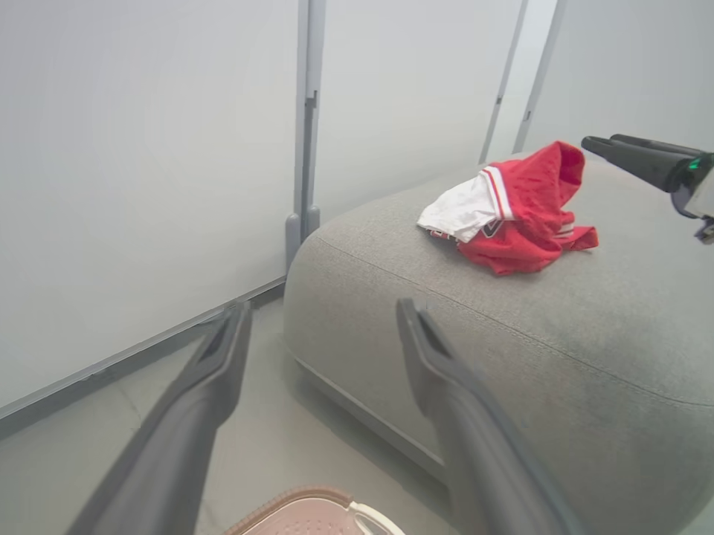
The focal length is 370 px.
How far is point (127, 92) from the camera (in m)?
0.504
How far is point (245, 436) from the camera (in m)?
0.604
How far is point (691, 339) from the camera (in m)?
0.347
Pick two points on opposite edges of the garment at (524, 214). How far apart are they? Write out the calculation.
True size ≈ 13.4 cm
Edges: (506, 161), (543, 267)
Size in pixels = √((543 − 506)² + (267 − 161)²) = 112 px
